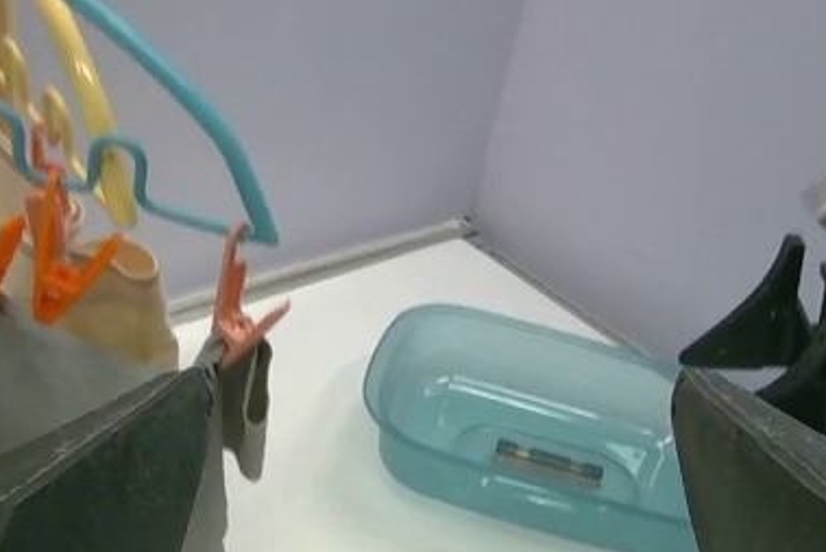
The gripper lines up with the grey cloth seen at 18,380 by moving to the left.
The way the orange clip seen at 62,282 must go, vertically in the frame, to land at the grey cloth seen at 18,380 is down.
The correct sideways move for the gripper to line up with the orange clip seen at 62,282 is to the left.
